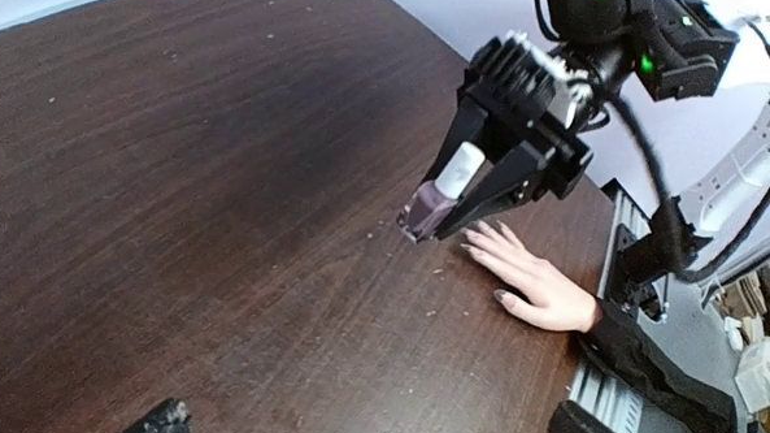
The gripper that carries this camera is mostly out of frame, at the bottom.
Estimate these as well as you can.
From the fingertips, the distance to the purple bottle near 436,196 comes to 18 centimeters.
